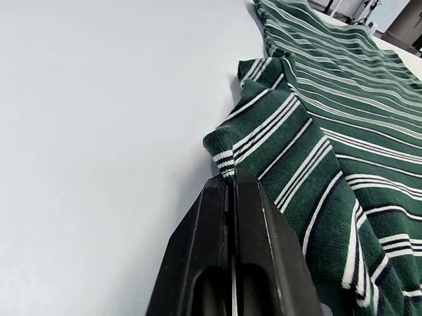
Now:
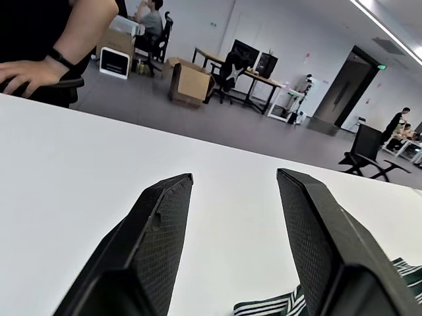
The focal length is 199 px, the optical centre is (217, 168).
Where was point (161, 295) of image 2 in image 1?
on the gripper
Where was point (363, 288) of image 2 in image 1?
on the gripper
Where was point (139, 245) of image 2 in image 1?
on the gripper
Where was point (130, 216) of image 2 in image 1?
on the gripper
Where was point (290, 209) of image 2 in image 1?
on the gripper
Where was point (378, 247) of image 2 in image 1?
on the gripper
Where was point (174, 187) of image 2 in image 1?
on the gripper
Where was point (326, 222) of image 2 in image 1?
on the gripper
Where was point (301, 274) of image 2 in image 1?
on the gripper
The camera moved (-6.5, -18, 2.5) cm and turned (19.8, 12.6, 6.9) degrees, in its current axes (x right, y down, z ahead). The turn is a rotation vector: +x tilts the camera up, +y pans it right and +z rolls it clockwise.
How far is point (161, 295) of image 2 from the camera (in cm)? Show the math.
In image 1: it moves with the camera, so can't triangulate
Estimated depth ≈ 6.4 cm
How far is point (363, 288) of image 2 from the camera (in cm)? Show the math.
In image 1: it moves with the camera, so can't triangulate
Estimated depth ≈ 5.0 cm
